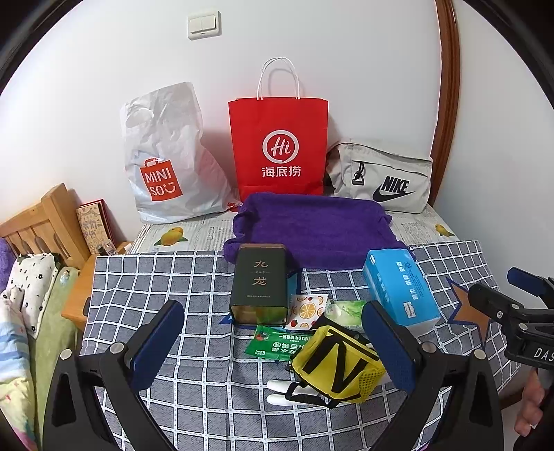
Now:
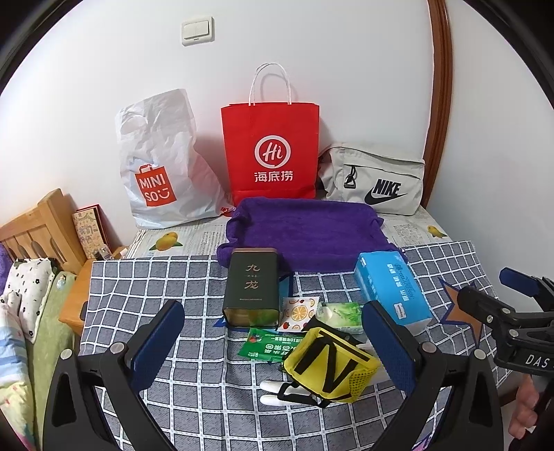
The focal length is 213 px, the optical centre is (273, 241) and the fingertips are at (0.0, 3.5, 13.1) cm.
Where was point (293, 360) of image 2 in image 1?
[301, 360]
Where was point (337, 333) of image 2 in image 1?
[346, 332]
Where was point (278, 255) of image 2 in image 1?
[286, 251]
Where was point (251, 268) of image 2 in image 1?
[259, 264]
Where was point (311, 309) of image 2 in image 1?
[320, 306]
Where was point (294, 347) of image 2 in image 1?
[302, 345]
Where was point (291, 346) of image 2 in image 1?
[299, 345]
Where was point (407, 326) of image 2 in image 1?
[410, 326]
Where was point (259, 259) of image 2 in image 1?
[267, 255]
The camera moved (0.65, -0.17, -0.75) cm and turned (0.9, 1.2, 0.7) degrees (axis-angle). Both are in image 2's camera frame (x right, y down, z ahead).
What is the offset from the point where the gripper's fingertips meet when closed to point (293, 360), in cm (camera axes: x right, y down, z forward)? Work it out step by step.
Same point in image 1: (301, 360)
Lens distortion: too large to triangulate
Estimated depth ≈ 22.8 cm
Right of the camera ≈ 2.4 cm
Down from the camera ≈ 14.4 cm
Offset = (right, down, depth) - fingertips = (2.4, 14.4, 22.8) - (0.0, 3.5, 13.1) = (2.4, 10.9, 9.7) cm
If I closed now, would that point be between the fingertips? no
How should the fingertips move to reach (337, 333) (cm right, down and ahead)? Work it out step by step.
Same point in image 1: (346, 332)
Lens distortion: too large to triangulate
Estimated depth ≈ 25.9 cm
Right of the camera ≈ 8.6 cm
Down from the camera ≈ 12.4 cm
Offset = (right, down, depth) - fingertips = (8.6, 12.4, 25.9) - (0.0, 3.5, 13.1) = (8.6, 8.9, 12.8) cm
If I closed now, would that point be between the fingertips? no
